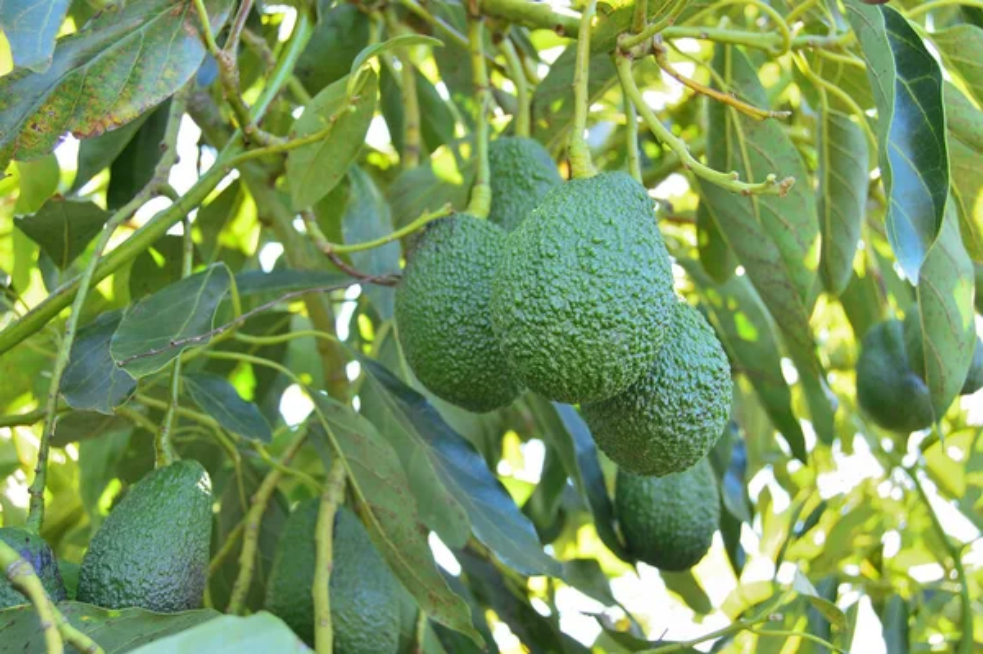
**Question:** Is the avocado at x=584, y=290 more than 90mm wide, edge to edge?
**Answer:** no

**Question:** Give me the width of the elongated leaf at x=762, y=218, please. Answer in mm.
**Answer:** 50mm

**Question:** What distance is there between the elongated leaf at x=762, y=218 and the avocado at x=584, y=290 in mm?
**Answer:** 216mm

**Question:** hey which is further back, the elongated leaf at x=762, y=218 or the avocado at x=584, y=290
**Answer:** the elongated leaf

